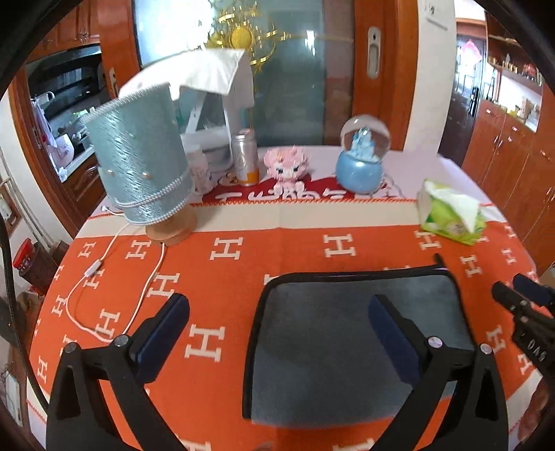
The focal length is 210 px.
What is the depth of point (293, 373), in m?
0.184
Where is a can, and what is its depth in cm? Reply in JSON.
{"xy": [244, 156], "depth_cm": 39.8}
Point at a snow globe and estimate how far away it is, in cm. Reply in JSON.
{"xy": [361, 156], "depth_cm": 36.6}
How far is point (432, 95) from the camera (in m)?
0.411
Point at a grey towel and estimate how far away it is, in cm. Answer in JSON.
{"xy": [350, 343], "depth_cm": 20.5}
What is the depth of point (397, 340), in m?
0.076
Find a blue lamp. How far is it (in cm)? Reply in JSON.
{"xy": [139, 163], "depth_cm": 21.7}
